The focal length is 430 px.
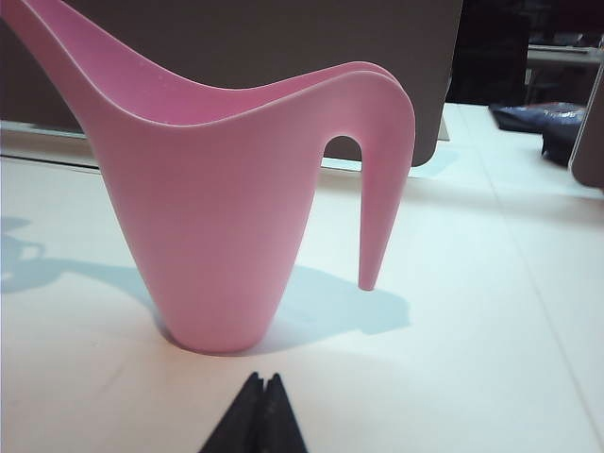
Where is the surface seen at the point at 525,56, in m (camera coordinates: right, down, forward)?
(1.321, -1.026, 2.616)

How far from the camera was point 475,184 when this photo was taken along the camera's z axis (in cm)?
71.1

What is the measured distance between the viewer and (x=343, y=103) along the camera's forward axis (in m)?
0.253

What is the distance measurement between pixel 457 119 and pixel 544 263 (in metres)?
0.749

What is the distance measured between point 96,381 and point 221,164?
0.187 metres

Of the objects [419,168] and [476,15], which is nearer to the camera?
[419,168]

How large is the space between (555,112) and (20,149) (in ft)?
3.854

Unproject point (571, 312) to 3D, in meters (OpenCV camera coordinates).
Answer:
(0.250, 0.083, 0.409)

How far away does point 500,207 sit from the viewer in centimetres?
63.0

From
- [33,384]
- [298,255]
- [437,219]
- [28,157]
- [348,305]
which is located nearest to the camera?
[33,384]

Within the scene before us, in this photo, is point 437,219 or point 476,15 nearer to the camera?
point 437,219

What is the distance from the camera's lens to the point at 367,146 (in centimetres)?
27.8

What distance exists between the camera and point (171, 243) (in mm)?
274

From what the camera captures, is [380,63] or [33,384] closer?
[33,384]

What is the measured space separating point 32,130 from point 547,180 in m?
0.964

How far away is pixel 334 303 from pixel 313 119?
20.5 centimetres

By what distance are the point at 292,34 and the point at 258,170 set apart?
18.47 inches

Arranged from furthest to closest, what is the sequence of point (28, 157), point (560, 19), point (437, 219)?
point (560, 19) → point (28, 157) → point (437, 219)

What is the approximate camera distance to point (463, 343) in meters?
0.361

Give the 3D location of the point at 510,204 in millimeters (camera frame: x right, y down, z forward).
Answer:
(300, -31, 639)

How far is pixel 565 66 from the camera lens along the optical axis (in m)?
3.309

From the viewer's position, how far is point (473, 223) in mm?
575

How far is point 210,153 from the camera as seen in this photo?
23.8 cm
